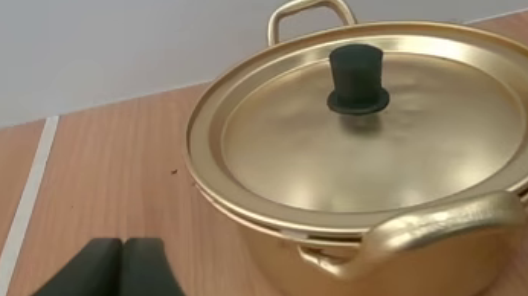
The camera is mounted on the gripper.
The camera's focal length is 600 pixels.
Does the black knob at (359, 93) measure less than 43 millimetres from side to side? Yes.
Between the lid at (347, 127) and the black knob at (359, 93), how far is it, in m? 0.017
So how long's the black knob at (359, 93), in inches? 1.2
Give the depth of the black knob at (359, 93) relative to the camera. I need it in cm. 26.4
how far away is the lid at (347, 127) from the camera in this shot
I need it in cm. 25.9
